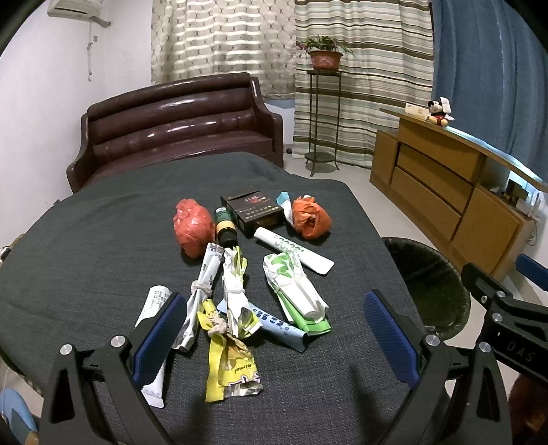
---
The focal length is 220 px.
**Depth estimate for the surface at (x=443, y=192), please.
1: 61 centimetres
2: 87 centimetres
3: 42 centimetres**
2

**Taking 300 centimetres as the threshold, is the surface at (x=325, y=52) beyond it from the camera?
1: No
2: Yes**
1

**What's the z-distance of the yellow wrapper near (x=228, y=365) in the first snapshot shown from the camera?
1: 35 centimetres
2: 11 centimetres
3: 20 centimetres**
2

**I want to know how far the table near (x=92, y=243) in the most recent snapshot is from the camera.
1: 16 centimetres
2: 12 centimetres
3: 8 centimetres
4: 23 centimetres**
4

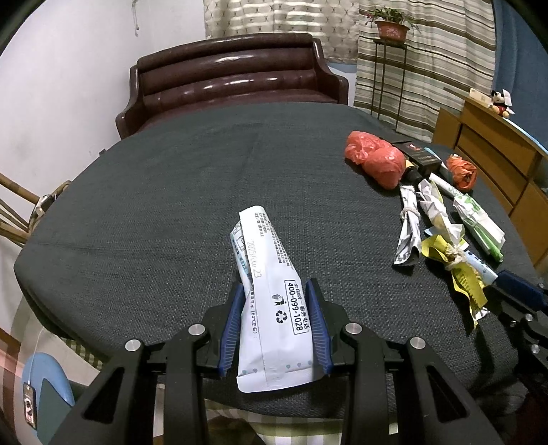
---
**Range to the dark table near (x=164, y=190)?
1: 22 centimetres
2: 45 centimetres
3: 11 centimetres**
1

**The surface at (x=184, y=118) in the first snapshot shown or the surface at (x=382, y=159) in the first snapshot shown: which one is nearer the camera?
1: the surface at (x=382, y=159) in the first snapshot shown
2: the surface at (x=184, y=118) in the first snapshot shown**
1

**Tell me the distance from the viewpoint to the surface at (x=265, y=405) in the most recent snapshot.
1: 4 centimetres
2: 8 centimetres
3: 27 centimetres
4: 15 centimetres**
2

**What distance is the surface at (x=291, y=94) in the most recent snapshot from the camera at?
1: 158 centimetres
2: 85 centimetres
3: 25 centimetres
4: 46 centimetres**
1

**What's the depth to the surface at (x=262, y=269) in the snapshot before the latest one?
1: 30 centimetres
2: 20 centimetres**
2

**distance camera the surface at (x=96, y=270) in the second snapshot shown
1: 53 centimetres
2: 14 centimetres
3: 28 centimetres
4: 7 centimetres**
2

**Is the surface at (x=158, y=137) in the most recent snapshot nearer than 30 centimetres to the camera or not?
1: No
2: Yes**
1

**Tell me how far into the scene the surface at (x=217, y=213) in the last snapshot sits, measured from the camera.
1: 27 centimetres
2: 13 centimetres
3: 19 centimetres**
3

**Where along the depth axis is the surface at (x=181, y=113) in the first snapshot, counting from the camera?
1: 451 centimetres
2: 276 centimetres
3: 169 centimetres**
3

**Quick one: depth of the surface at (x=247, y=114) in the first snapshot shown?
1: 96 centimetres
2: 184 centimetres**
2

